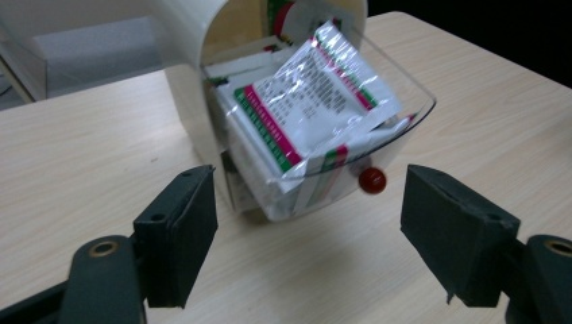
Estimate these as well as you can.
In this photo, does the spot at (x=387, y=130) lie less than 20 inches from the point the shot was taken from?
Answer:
Yes.
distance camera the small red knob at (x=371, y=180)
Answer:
6.9 inches.
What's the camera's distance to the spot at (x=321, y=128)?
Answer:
6.6 inches.
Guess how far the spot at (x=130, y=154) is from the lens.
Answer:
14.1 inches.
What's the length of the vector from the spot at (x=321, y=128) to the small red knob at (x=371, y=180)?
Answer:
1.7 inches.
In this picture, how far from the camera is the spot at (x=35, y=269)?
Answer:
10.3 inches.
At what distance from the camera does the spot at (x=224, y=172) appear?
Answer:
9.1 inches.
